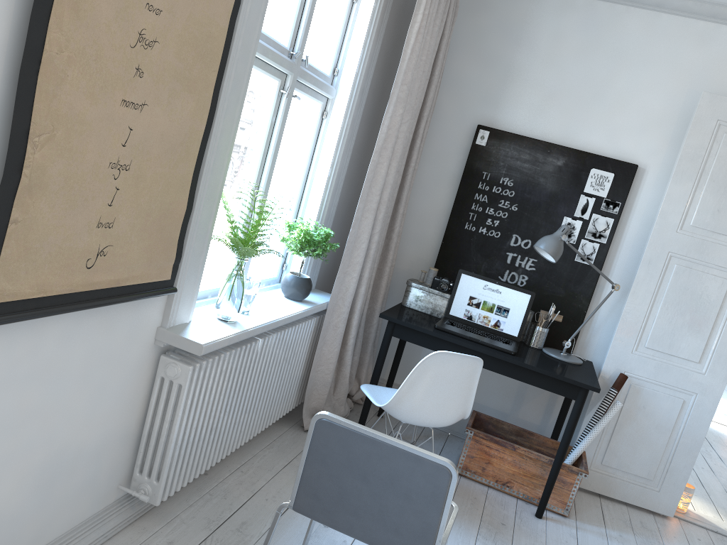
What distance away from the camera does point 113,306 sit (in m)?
1.88

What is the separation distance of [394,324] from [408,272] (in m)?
0.77

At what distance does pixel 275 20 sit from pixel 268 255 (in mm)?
1125

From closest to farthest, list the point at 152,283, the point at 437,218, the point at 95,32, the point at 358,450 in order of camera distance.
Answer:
the point at 95,32, the point at 358,450, the point at 152,283, the point at 437,218

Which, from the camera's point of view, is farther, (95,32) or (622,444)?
(622,444)

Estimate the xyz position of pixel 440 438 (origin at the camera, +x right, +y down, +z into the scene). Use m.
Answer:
(0.48, 0.96, 3.93)

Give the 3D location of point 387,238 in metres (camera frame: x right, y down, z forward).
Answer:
(0.15, -0.28, 3.77)

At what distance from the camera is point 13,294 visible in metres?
1.46

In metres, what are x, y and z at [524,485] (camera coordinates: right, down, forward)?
(0.86, 1.08, 3.38)

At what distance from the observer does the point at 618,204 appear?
363cm

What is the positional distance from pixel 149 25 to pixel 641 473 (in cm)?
348

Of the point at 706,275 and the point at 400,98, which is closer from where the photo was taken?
the point at 400,98

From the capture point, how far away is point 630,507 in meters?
3.72

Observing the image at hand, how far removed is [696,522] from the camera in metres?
3.74

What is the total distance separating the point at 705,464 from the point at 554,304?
2.33m

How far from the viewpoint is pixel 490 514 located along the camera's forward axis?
3.13 m

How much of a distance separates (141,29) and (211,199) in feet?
2.30

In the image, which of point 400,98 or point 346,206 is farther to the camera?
point 346,206

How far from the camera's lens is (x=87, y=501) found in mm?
2086

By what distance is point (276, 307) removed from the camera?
113 inches

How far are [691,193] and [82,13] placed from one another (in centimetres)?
316

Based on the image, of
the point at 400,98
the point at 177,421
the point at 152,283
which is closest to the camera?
the point at 152,283

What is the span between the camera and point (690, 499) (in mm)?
3798
